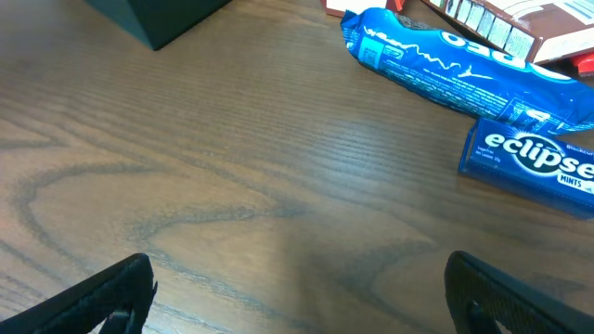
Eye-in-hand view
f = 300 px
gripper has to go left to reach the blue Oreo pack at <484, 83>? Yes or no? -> No
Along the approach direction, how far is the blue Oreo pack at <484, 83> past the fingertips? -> Approx. 13.0 centimeters
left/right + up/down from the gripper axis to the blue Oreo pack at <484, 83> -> Right: 12.4 centimeters and up: 3.9 centimeters
